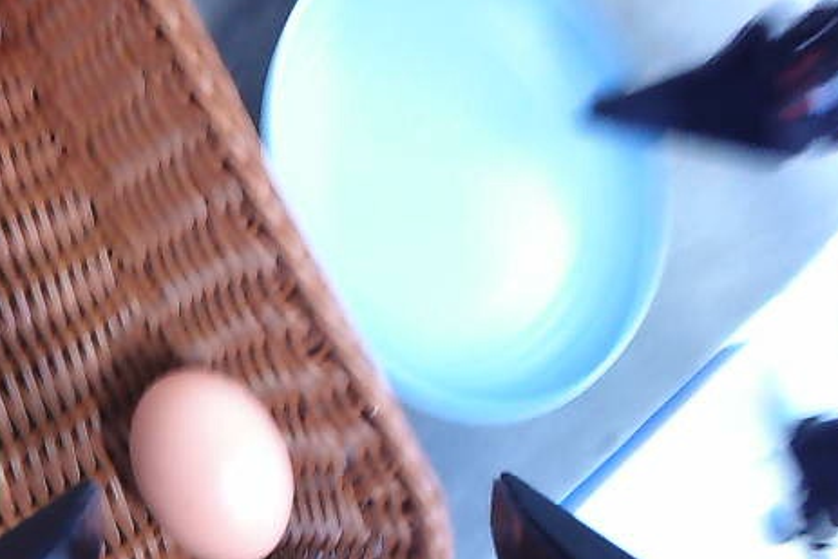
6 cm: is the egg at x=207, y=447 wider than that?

no

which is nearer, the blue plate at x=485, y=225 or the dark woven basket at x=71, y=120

the dark woven basket

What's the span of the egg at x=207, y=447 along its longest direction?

about 5.9 cm

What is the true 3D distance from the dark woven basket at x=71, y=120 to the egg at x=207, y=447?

about 11.7 cm

